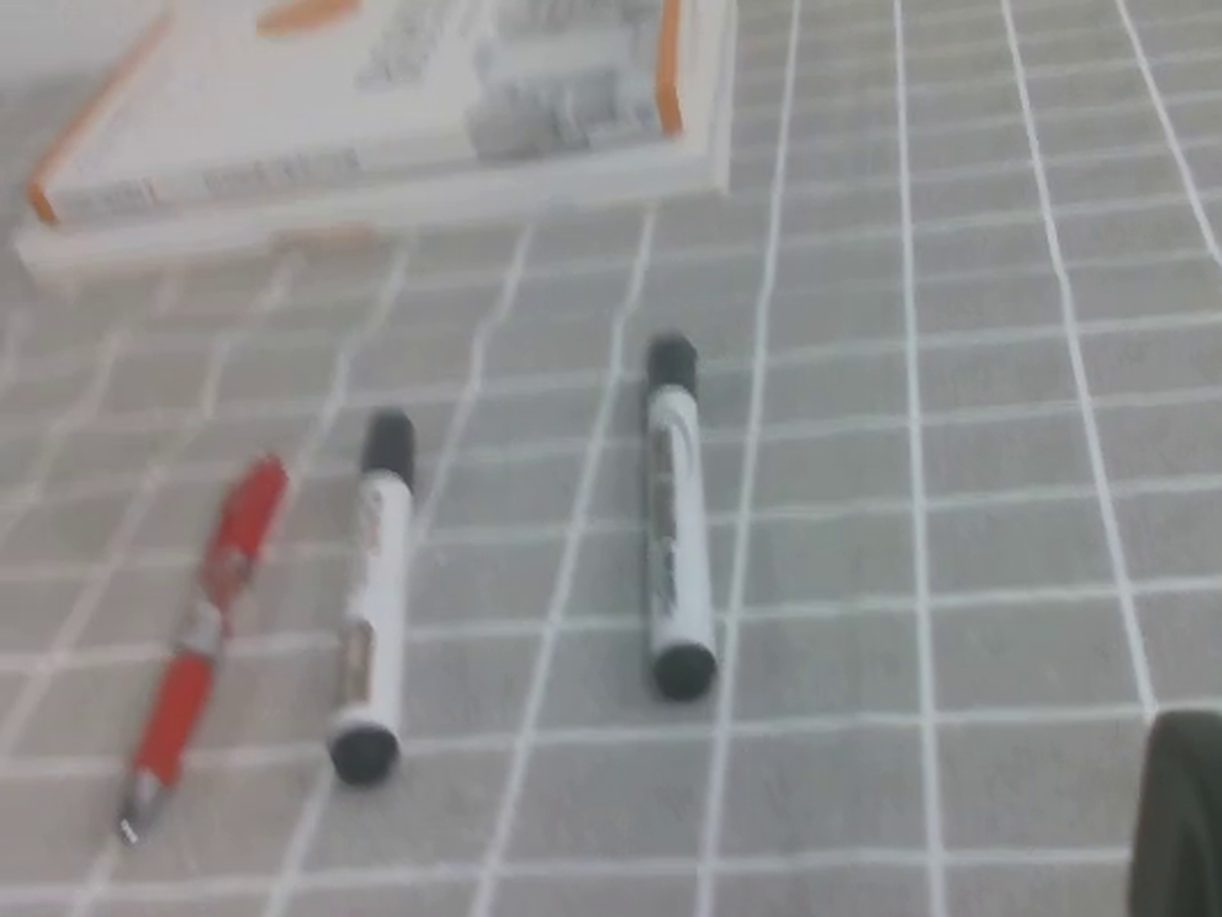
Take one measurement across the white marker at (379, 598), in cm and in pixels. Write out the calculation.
Physical size ≈ 1.4 cm
Opposite edges: (349, 596), (403, 600)
Size in the image = sqrt((403 - 349)^2 + (600 - 596)^2) = 54 px
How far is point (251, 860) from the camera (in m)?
0.32
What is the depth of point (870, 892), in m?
0.28
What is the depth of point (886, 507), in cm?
36.9
